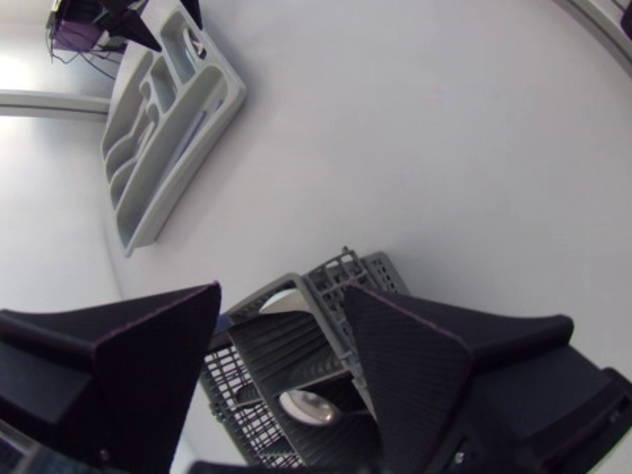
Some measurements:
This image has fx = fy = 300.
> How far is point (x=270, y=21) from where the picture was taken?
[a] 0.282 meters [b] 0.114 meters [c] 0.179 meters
[a]
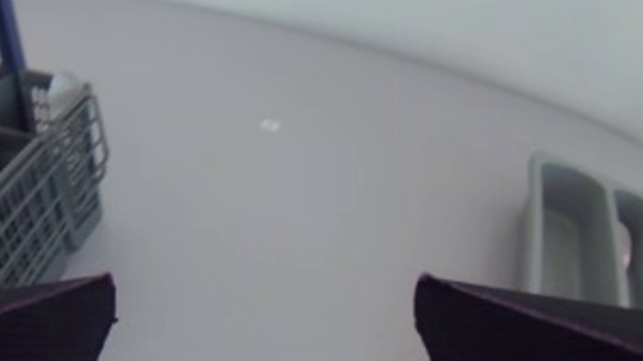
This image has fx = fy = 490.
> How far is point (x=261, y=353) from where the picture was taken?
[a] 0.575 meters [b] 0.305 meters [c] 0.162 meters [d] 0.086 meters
[b]
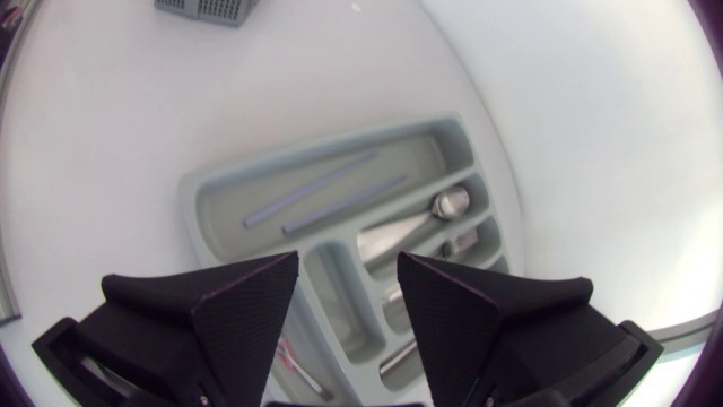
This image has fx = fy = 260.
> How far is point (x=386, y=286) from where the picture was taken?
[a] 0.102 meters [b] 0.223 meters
[b]
